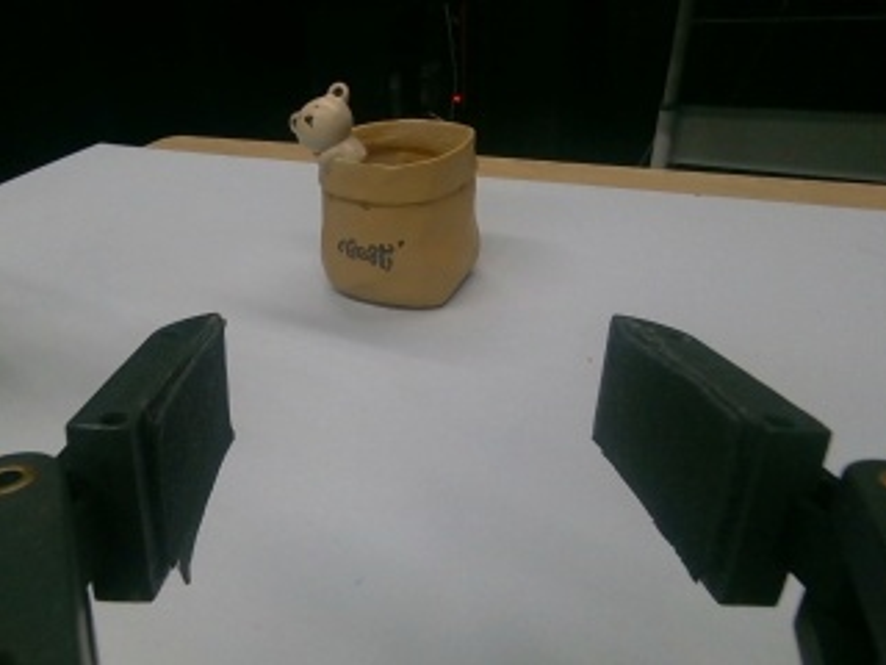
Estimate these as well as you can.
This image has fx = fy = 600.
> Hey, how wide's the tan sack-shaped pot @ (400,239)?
about 7.2 cm
